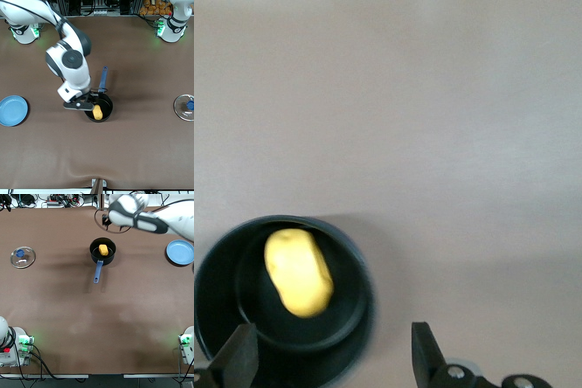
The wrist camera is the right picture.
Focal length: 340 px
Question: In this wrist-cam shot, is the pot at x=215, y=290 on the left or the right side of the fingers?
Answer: Left

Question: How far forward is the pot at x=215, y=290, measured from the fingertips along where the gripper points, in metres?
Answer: ~0.169 metres

